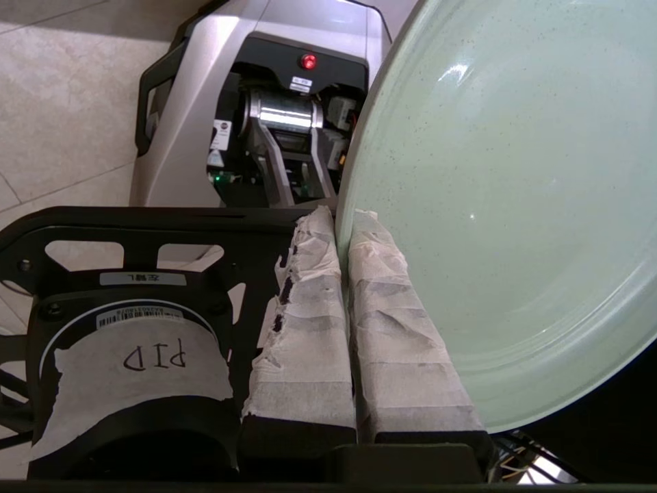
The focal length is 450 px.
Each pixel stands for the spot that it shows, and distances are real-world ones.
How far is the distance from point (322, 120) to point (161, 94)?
12.80 inches

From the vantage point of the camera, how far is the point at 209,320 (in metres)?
0.218

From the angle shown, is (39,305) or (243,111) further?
(243,111)

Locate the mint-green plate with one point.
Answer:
(549, 192)

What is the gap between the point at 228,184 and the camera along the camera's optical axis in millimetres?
944

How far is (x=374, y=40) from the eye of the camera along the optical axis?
88.2 centimetres

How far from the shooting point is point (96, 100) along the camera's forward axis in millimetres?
942

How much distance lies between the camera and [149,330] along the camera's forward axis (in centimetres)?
18.6

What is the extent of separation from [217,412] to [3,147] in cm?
103.0

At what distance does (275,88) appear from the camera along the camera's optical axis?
2.874 feet

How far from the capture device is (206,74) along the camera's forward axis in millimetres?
769

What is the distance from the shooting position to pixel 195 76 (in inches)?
30.20

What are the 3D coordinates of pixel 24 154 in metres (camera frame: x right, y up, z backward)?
(-0.668, 0.203, -0.938)

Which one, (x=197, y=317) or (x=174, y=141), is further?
(x=174, y=141)

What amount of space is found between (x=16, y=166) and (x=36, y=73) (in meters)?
0.210

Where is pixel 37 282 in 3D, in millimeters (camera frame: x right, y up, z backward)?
(-132, -16, -194)

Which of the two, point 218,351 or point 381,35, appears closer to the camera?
point 218,351

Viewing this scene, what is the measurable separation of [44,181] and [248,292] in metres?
0.968
